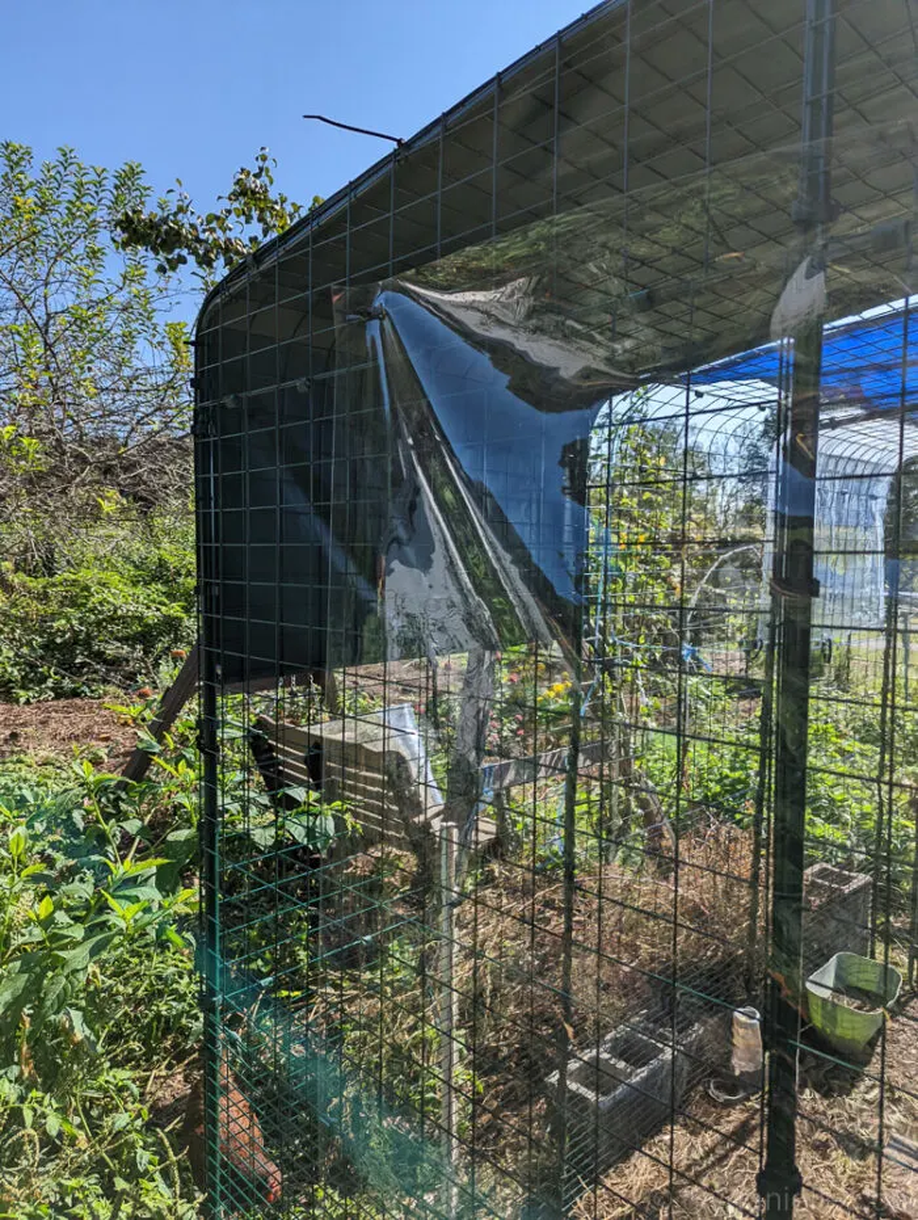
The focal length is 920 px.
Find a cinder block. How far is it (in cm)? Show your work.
Position in the image: (834, 915)
Opposite edges: (805, 977), (842, 869)
Apparent size = sqrt((842 - 805)^2 + (977 - 869)^2) = 114 px
Real size: about 27.7 cm
Depth = focal length * real size / apparent size = 920 * 27.7 / 114 = 223.5 cm
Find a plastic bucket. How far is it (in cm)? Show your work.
Position in the image: (841, 1013)
Opposite edges: (828, 1042), (872, 959)
Apparent size = sqrt((872 - 828)^2 + (1042 - 959)^2) = 94 px
Real size: about 20.8 cm
Depth = focal length * real size / apparent size = 920 * 20.8 / 94 = 203.6 cm
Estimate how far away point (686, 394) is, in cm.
206.9
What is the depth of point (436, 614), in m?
2.609
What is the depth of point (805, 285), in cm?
189.5
